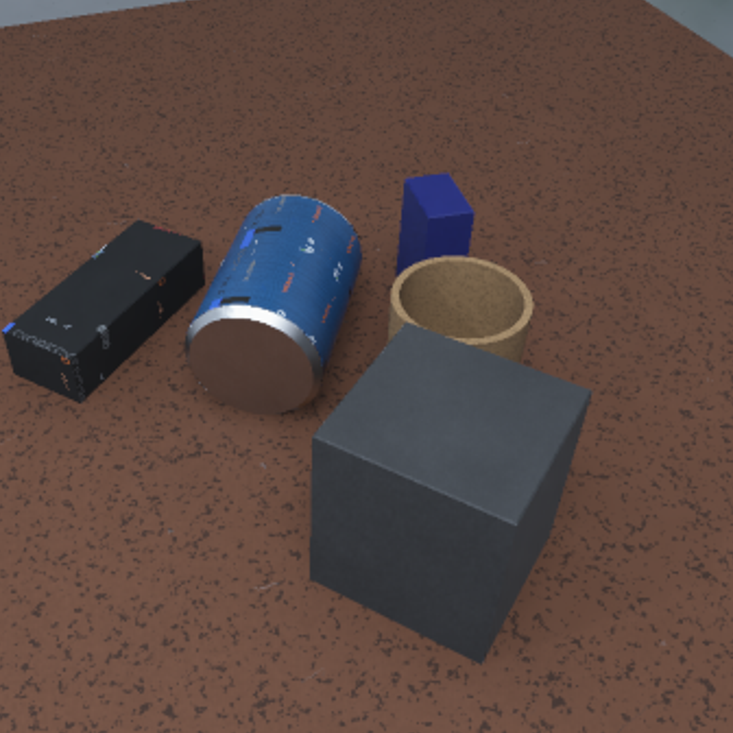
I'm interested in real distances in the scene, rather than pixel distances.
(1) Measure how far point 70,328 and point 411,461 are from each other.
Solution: 0.235 metres
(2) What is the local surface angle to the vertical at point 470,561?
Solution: 0 degrees
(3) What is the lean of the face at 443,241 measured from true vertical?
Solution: 0 degrees
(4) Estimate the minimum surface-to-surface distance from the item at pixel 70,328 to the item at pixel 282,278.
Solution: 0.024 metres
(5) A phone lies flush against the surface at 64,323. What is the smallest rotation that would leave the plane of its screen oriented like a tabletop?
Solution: 0 degrees
